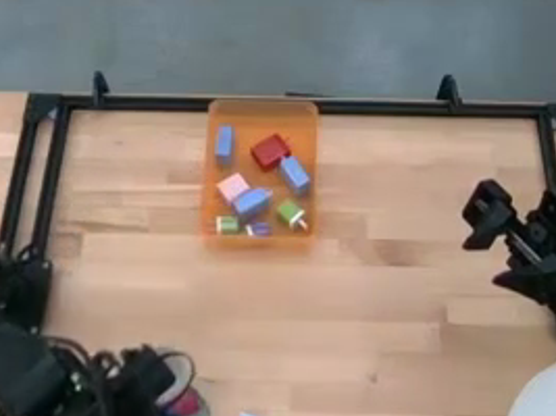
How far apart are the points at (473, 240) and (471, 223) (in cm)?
8.0
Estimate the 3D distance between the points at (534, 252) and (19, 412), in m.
0.561
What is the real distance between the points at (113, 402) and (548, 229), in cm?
51.8
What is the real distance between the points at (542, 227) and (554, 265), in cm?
6.0
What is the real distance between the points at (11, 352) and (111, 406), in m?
0.137
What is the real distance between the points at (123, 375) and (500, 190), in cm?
48.4
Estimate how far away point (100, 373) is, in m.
0.792
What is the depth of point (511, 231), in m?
0.772
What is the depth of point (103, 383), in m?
0.729
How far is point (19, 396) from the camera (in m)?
0.607
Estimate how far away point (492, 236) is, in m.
0.770
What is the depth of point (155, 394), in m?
0.738
